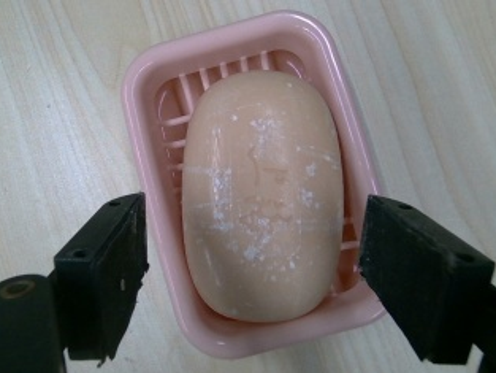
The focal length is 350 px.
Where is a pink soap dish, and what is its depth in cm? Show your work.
Pixel: (279, 42)
Opposite edges: (214, 29), (301, 340)
Size in the image = √((301 − 214)² + (340 − 29)²) = 323 px
True size ≈ 12.1 cm
Distance from the camera = focal length × true size / size in the image = 350 × 12.1 / 323 = 13.1 cm
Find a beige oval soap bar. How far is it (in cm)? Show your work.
Pixel: (263, 191)
Opposite edges: (263, 72), (263, 321)
Size in the image = 321 − 72 = 249 px
True size ≈ 8.9 cm
Distance from the camera = focal length × true size / size in the image = 350 × 8.9 / 249 = 12.5 cm
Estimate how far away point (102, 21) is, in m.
0.170
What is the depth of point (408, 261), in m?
0.074
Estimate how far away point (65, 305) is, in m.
0.064
